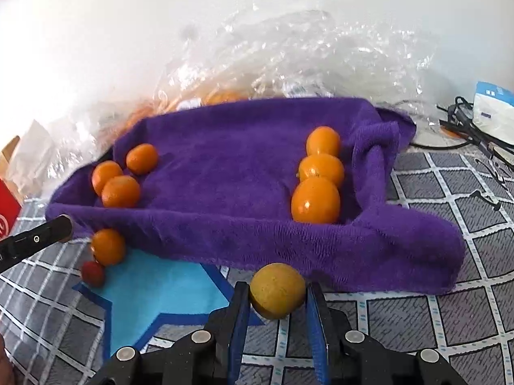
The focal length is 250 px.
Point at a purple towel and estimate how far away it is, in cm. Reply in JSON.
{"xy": [215, 201], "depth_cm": 20.4}
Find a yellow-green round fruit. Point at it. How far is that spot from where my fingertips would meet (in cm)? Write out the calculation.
Where the fingertips would meet: pixel (279, 294), depth ≈ 12.9 cm
Yellow-green round fruit: pixel (278, 289), depth ≈ 10.5 cm
Ahead = object depth - fingertip depth = 10.5 - 12.9 = -2.4 cm
Right of the fingertips ≈ -0.1 cm
Down from the fingertips ≈ -0.9 cm
Distance = √(ahead² + right² + down²) = √((-2.4)² + (-0.1)² + (-0.9)²) = 2.6 cm
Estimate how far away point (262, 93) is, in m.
0.305
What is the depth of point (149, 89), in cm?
41.7
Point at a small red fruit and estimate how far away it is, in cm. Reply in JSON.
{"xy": [93, 272], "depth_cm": 15.5}
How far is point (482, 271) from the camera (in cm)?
11.9
